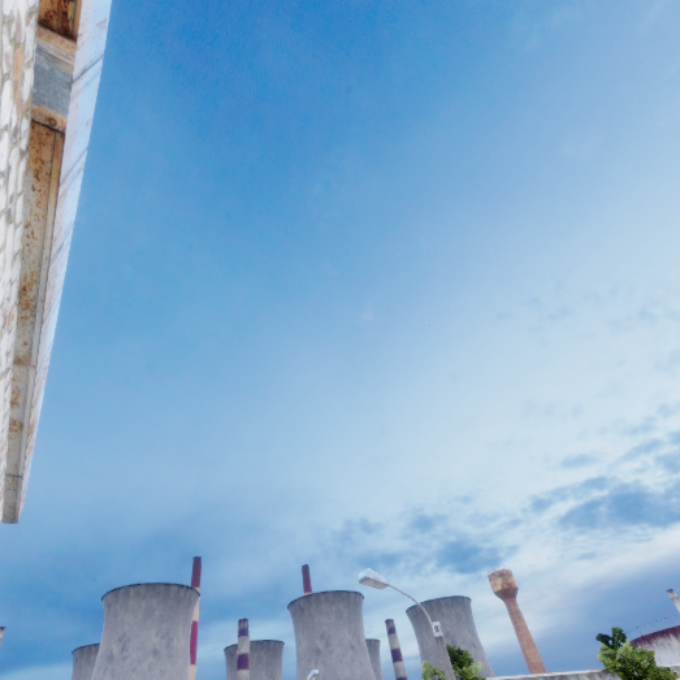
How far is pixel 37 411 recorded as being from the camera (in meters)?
7.09

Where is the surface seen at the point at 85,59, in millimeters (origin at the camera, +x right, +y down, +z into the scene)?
(-2487, -2687, 4045)

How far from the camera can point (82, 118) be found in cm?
458

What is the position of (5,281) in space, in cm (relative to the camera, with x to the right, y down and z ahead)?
(-379, -64, 449)

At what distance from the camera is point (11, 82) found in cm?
331

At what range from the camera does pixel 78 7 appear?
11.5 ft

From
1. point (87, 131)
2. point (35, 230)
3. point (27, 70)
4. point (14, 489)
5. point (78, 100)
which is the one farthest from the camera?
point (14, 489)

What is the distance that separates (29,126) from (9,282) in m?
1.76

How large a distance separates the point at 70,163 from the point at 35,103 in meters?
0.78

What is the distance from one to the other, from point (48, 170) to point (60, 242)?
1.19 meters

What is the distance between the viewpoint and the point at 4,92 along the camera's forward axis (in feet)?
10.7

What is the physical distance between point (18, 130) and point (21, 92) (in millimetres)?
328

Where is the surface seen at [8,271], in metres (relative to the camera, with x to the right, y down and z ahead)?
(-3.74, -0.75, 4.48)

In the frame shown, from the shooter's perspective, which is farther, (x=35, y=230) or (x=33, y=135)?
(x=35, y=230)

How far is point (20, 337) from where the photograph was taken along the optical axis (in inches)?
218

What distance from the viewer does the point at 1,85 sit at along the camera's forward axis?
125 inches

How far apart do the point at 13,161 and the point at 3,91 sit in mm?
770

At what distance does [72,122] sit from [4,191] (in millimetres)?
1008

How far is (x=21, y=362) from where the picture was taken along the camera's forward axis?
582cm

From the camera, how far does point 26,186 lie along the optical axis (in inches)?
170

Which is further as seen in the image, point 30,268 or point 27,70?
point 30,268

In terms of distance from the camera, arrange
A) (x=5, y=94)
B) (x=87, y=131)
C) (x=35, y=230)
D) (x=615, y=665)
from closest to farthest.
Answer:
(x=5, y=94) < (x=35, y=230) < (x=87, y=131) < (x=615, y=665)

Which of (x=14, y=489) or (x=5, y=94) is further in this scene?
(x=14, y=489)
